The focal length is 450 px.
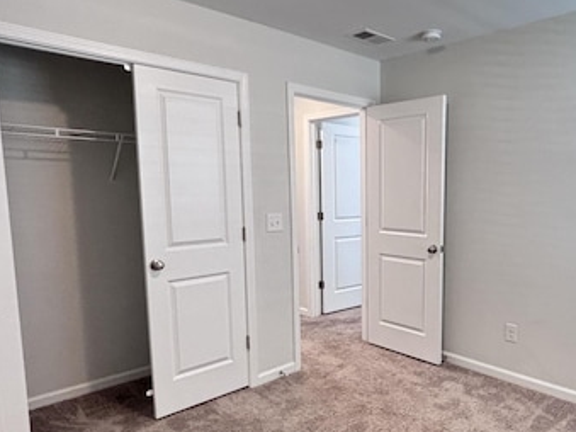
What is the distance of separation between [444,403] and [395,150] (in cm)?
190

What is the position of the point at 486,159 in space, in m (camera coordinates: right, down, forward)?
(1.42, -0.41, 2.96)

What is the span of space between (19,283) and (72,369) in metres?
0.67

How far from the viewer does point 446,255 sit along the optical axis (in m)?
3.25

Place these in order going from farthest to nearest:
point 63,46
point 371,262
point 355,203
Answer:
1. point 355,203
2. point 371,262
3. point 63,46

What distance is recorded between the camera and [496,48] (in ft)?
9.41

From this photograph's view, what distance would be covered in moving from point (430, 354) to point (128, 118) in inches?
110

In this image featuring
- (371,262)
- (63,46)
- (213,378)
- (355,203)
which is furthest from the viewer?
(355,203)

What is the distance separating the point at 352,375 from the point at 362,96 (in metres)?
2.20

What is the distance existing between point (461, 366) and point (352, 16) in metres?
2.58

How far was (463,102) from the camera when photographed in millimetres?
3109

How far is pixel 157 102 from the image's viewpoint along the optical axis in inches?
110

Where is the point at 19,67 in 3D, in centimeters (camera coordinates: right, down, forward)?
(-152, -87, 316)

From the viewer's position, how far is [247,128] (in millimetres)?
3080

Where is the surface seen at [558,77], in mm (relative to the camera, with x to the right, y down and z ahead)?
(1700, -876, 2543)

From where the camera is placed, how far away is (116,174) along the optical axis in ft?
11.5

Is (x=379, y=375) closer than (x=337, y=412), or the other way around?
(x=337, y=412)

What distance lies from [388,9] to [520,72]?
971 mm

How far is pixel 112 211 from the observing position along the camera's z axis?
11.5ft

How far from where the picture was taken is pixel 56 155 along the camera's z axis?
3283mm

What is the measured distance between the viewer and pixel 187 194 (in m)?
2.90

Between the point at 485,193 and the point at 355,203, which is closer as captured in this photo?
the point at 485,193

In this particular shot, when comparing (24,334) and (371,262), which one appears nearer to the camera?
(24,334)
